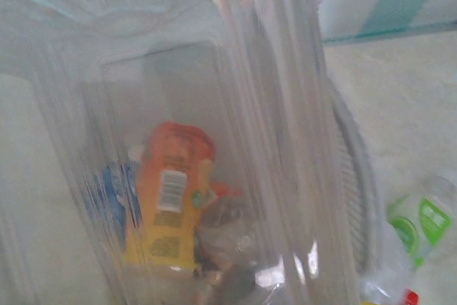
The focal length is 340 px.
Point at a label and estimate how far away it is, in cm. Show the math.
Location: (436, 222)
Opposite edges: (418, 213), (443, 233)
Span in the image = √((443 − 418)² + (233 − 213)²) = 32 px
Physical span ≈ 3.6 cm
Distance from the camera = focal length × physical span / span in the image = 340 × 3.6 / 32 = 38.2 cm
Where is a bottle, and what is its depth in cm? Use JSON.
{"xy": [420, 216], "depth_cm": 37.8}
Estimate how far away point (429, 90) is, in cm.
49.7
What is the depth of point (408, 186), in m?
0.449
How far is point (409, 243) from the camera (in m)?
0.368
